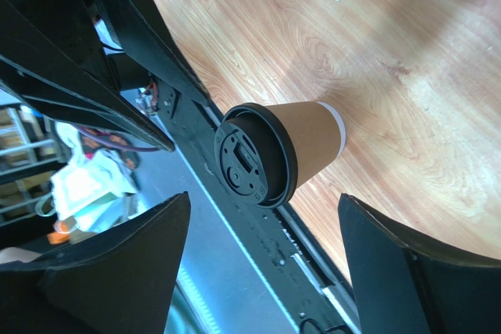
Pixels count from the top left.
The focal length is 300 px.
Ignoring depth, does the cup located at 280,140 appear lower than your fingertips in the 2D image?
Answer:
No.
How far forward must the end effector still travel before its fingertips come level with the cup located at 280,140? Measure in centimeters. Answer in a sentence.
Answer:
Depth-wise, along the approach, the cup located at 280,140 lies in front of the fingers by 7 centimeters.
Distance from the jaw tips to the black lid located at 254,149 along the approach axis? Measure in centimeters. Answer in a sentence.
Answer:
Measured along the approach axis, the fingertips are short of the black lid located at 254,149 by 7 centimeters.
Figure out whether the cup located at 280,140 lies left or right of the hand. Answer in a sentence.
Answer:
To reach the cup located at 280,140, the hand has to go right.
